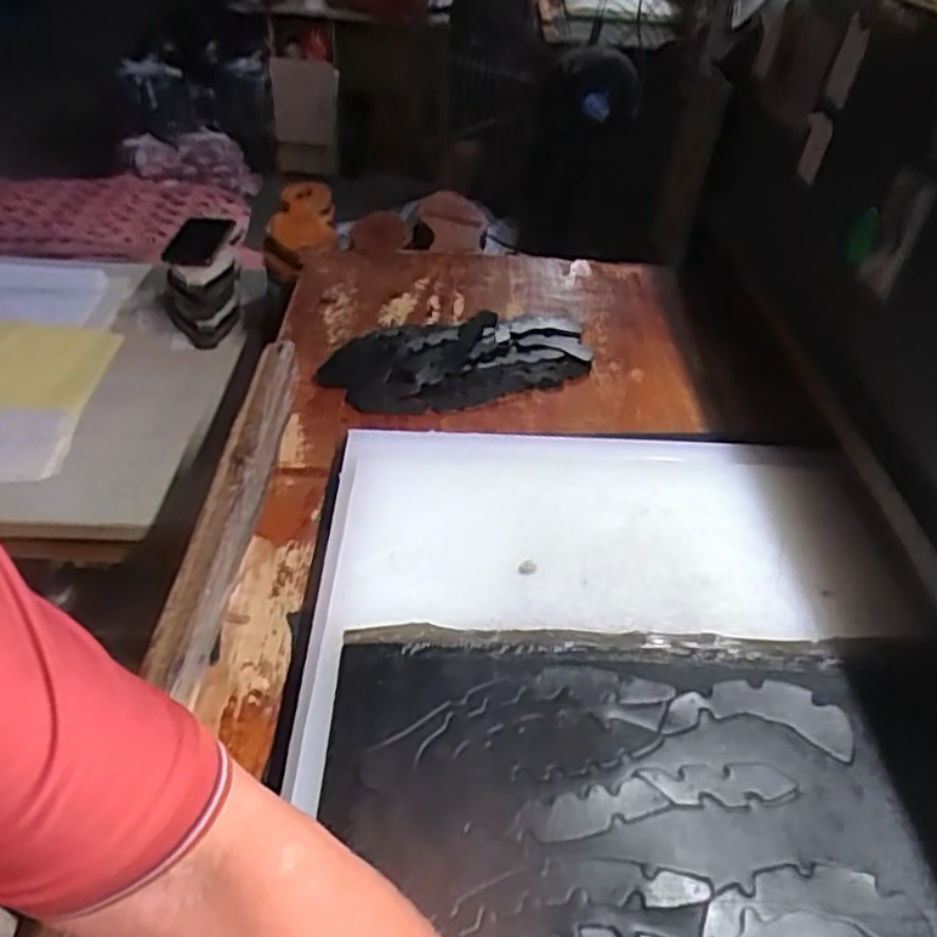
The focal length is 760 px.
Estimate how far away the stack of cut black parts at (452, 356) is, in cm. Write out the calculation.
Edges: (315, 382), (582, 335)
Physical size ≈ 30.6 cm
Apparent size = √((582 - 315)² + (382 - 335)²) = 271 px
Depth = focal length · physical size / apparent size = 760 · 30.6 / 271 = 85.8 cm
